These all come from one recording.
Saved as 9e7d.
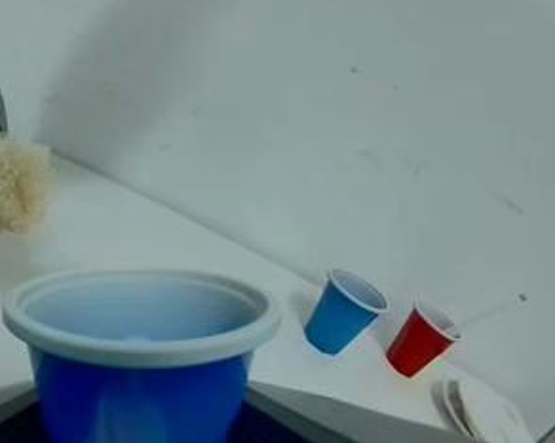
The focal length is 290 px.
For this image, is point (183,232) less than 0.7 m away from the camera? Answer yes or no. Yes.
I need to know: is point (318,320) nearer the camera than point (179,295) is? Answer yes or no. No.
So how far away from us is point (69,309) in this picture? 0.073 m.
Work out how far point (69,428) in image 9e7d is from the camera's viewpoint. 0.048 m.
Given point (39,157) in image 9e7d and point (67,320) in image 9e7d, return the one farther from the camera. Point (39,157) in image 9e7d.
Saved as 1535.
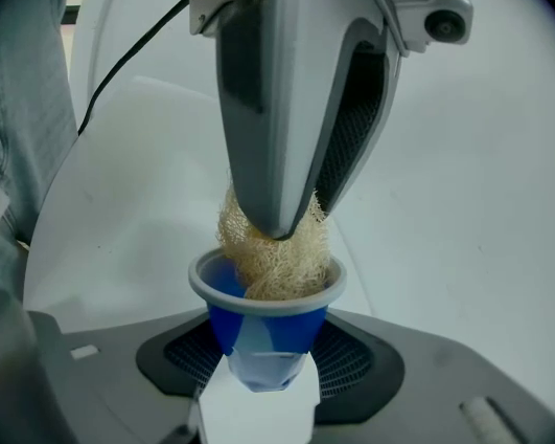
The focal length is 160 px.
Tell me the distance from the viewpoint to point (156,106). 0.244 m.
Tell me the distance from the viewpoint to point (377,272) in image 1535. 0.380 m.
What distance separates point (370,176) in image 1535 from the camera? 0.418 m.
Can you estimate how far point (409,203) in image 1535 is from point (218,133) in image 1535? 0.492 m.
